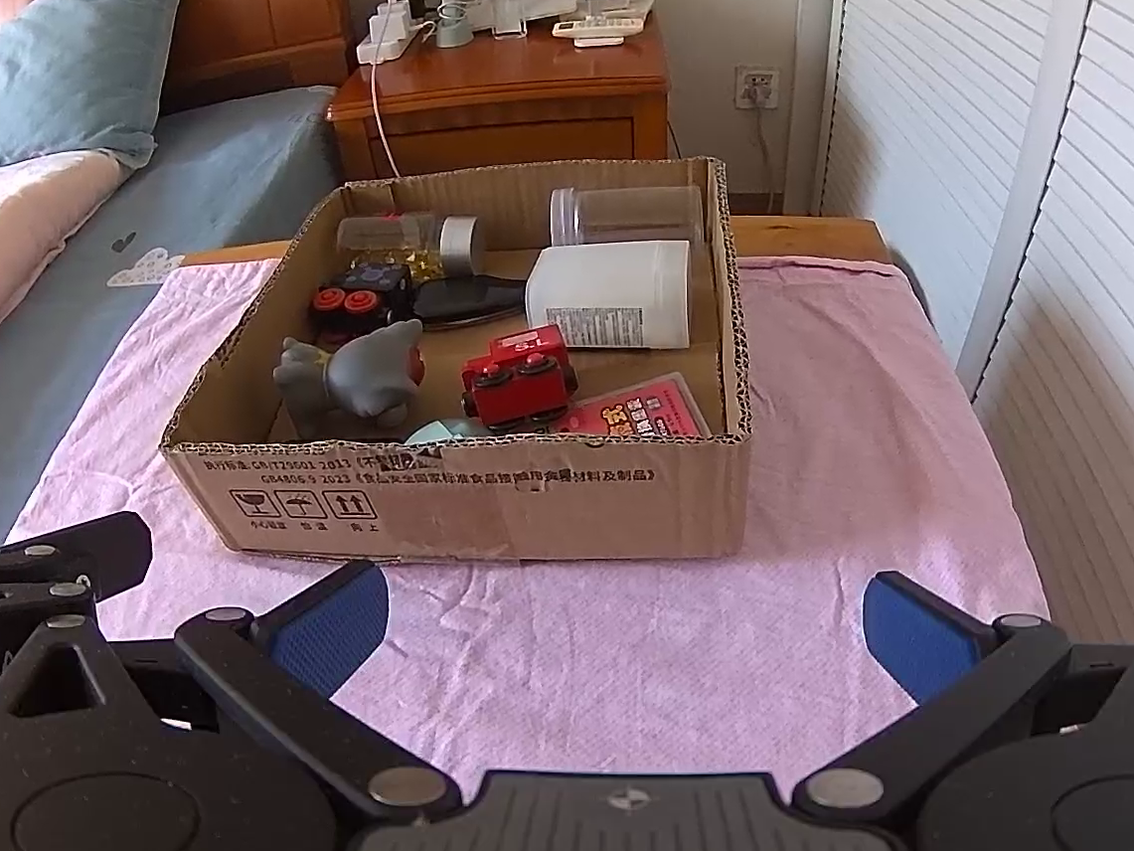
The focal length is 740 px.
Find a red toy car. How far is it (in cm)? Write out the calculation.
Pixel: (523, 385)
Opposite edges: (463, 397), (572, 368)
Span in the image = sqrt((572 - 463)^2 + (397 - 368)^2) = 113 px
Real span ≈ 5.3 cm
Distance = focal length * real span / span in the image = 740 * 5.3 / 113 = 34.7 cm
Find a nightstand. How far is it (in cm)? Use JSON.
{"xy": [484, 101], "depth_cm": 92.5}
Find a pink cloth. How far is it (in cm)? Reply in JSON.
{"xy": [738, 663], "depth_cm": 28.7}
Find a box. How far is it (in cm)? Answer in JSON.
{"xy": [529, 492], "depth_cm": 28.5}
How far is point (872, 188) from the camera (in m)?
1.130
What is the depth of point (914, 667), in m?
0.110
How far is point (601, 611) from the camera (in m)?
0.307
